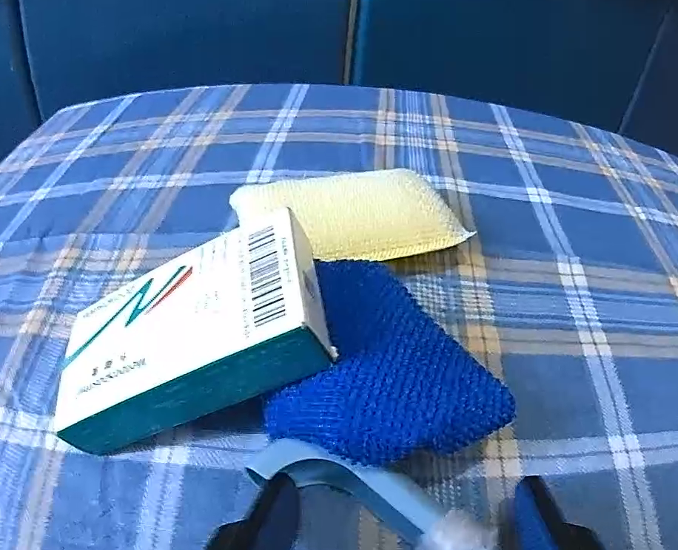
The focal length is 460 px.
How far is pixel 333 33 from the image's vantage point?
45.3cm

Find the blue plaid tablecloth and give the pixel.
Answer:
(643, 333)

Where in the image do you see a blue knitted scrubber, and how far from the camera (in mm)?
(391, 370), 107 mm

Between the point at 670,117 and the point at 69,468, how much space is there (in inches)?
34.32

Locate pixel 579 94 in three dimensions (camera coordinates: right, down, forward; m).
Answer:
(0.325, -0.276, 0.555)

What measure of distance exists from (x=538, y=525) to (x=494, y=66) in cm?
55.7

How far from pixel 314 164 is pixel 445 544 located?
0.194m

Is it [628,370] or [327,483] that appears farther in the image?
[628,370]

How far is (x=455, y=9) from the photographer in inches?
17.75

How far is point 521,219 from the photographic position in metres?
0.204

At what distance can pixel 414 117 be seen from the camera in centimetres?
28.3

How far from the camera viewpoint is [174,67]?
17.11 inches

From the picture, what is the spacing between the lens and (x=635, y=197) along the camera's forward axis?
0.761 ft

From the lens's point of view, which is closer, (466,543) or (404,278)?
(466,543)

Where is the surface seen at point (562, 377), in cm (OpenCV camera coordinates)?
(7.5, 3.3, 13.8)

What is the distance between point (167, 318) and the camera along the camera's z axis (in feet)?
0.397

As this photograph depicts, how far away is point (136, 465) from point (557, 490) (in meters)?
0.125

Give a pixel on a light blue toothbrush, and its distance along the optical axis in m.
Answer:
(391, 518), 0.098 m

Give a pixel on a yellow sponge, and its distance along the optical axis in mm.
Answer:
(354, 211), 168 mm

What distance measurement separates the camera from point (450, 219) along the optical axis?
0.172 metres

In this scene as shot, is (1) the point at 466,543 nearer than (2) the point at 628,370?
Yes
